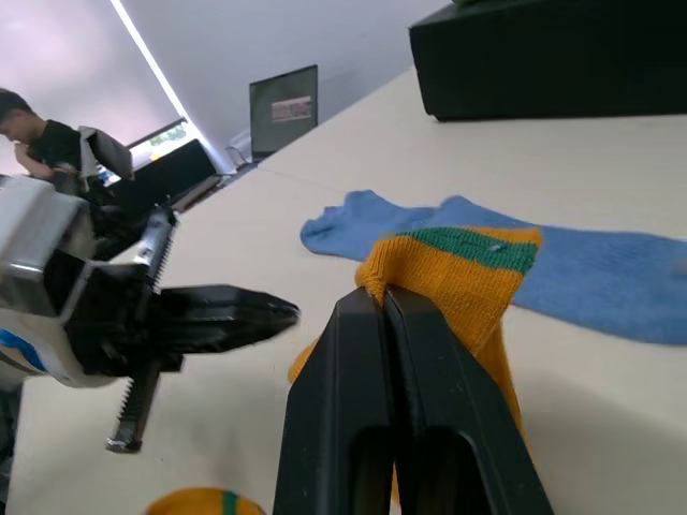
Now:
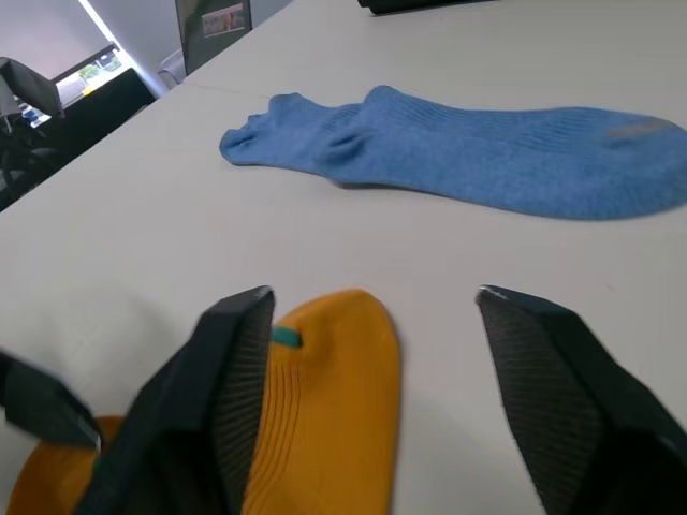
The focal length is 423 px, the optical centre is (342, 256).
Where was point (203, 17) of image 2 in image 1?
[273, 105]
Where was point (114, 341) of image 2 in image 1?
[204, 413]
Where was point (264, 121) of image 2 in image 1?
[340, 214]
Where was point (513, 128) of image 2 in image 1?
[582, 248]
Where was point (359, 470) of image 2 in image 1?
out of view
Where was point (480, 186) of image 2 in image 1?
[553, 300]
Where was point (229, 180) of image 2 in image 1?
[308, 267]
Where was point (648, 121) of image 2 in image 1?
out of view
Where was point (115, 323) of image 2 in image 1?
[204, 395]
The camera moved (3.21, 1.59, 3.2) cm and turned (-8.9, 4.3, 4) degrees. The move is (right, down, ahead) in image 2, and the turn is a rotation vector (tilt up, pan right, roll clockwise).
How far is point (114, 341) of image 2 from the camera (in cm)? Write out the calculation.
In image 1: (204, 413)
Lens distortion: small
Without the rotation = (204, 413) rotated by (8.9, -4.3, -4) degrees = (184, 355)
Parallax in x = 184 - 114 = 70 px
Pixels from centre = 184 - 342 = -158 px
Depth = (focal length * move right - pixels from centre * move ahead) / parallax = (423 * 3.21 - (-158) * 3.2) / 70 = (1357.83 - (-505.6)) / 70 = 1863.43 / 70 = 26.6 cm
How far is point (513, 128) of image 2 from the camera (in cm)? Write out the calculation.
In image 1: (582, 248)
Lens distortion: small
Without the rotation = (582, 248) rotated by (8.9, -4.3, -4) degrees = (542, 168)
Parallax in y = 168 - 128 = 40 px
Pixels from centre = 168 - 256 = -88 px
Depth = (focal length * move down - pixels from centre * move ahead) / parallax = (423 * 1.59 - (-88) * 3.2) / 40 = (672.57 - (-281.6)) / 40 = 954.17 / 40 = 23.9 cm
